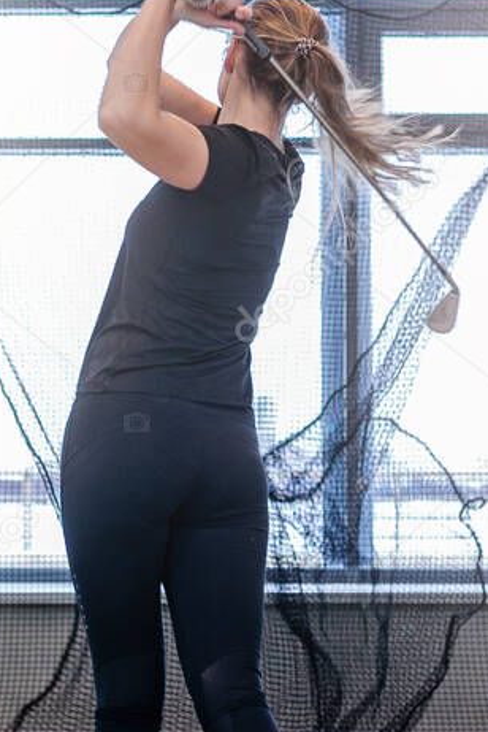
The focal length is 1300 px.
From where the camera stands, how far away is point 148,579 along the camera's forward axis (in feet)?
5.67

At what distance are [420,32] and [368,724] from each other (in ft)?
6.23

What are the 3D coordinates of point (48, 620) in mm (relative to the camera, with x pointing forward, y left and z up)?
(3714, 558, -725)

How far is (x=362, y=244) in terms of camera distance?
3605 millimetres

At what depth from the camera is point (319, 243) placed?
11.8ft

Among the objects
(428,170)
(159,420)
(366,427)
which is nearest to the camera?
(159,420)

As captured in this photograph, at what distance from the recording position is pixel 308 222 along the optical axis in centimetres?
364

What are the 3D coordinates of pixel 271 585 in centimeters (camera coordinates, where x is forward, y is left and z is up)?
(340, -7, -57)

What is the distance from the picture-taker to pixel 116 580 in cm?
172

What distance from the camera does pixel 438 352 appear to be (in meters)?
3.69

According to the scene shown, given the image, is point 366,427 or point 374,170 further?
point 366,427

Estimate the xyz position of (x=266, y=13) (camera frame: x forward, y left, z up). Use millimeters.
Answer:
(1800, -32, 492)

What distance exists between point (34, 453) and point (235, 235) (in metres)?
1.68

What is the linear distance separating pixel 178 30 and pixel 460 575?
175 centimetres

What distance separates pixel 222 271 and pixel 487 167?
1.84 meters

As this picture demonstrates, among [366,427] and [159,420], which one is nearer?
[159,420]

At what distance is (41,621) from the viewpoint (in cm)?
371

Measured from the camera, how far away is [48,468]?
330 centimetres

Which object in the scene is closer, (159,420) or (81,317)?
(159,420)

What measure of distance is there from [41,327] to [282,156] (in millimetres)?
1787

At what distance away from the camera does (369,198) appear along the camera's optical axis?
363cm

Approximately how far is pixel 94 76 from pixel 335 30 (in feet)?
2.29

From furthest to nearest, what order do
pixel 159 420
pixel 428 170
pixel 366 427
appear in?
1. pixel 366 427
2. pixel 428 170
3. pixel 159 420
